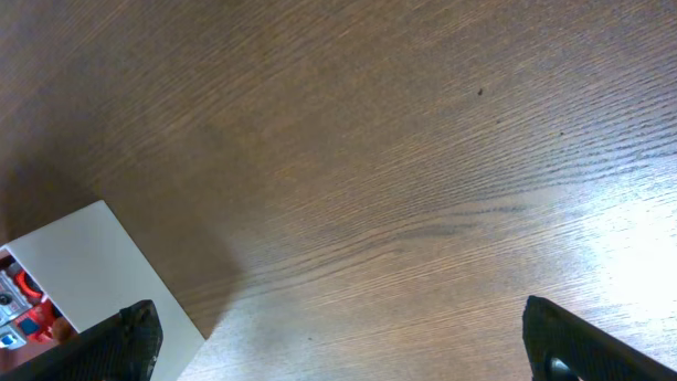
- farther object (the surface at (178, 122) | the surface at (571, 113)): surface at (178, 122)
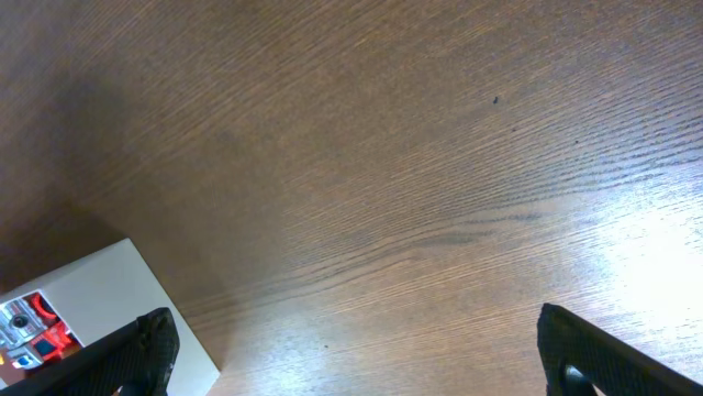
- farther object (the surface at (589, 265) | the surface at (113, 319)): surface at (113, 319)
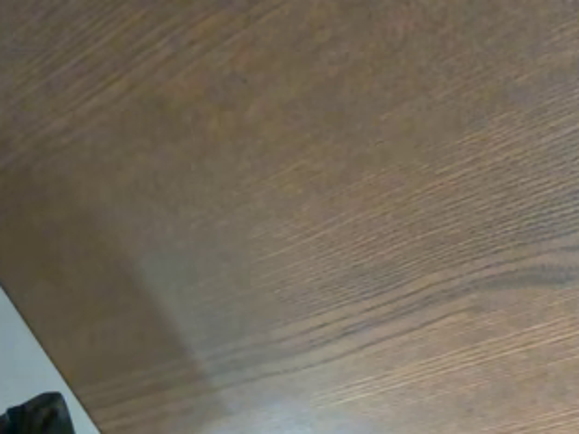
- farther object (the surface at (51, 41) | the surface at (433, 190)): surface at (51, 41)
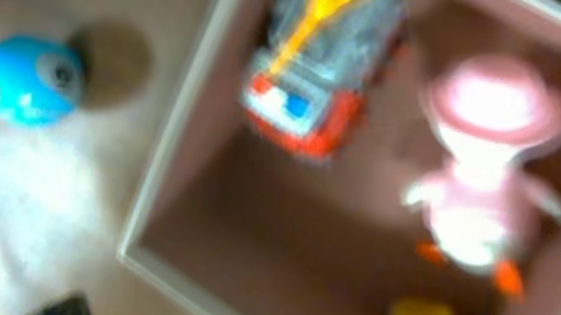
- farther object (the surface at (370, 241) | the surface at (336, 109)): surface at (370, 241)
